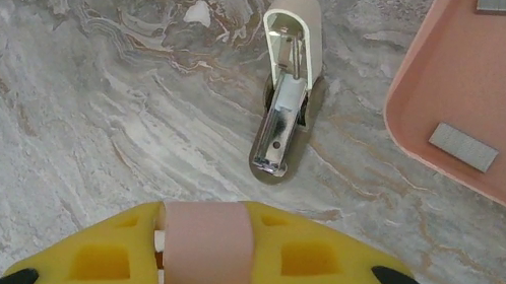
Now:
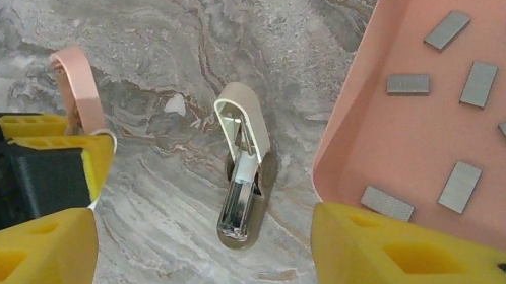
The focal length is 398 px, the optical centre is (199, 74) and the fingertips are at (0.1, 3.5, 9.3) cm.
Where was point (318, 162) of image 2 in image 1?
[393, 92]
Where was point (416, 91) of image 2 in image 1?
out of view
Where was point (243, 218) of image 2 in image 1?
[283, 151]
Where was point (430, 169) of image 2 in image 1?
out of view
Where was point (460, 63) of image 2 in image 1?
out of view
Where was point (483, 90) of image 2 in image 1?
out of view
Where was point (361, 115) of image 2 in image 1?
[439, 36]
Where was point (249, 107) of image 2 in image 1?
[310, 20]
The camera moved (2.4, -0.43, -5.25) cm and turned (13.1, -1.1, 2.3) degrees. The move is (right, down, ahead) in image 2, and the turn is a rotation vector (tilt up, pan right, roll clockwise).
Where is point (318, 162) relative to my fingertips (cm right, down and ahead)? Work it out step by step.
In image 1: (393, 92)
Lens distortion: small
Without the rotation = (393, 92) rotated by (-13.1, 1.1, -2.3) degrees = (412, 178)
Parallax in x = 412 - 318 = 94 px
Pixels from centre = 412 - 199 = 213 px
Depth = (focal length * move right - pixels from centre * move ahead) / parallax = (398 * 2.4 - 213 * (-5.25)) / 94 = (955.2 - (-1118.25)) / 94 = 2073.45 / 94 = 22.1 cm
Right of the camera = (x - centre x) * depth / focal length = (318 - 199) * 22.1 / 398 = 6.6 cm
Down from the camera = (y - centre y) * depth / focal length = (162 - 74) * 22.1 / 398 = 4.9 cm
From the fingertips = (right, down, depth) - fingertips = (6.6, 4.9, 22.1) - (0.1, 3.5, 9.3) = (6.5, 1.4, 12.8) cm
Would closing now pinch that exact spot? no
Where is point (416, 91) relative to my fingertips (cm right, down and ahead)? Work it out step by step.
In image 1: out of view, so can't triangulate
Depth: about 24.3 cm
Right of the camera = (x - centre x) * depth / focal length = (416 - 199) * 24.3 / 398 = 13.2 cm
Down from the camera = (y - centre y) * depth / focal length = (91 - 74) * 24.3 / 398 = 1.0 cm
From the fingertips = (right, down, depth) - fingertips = (13.2, 1.0, 24.3) - (0.1, 3.5, 9.3) = (13.1, -2.5, 15.0) cm
Would closing now pinch that exact spot? no
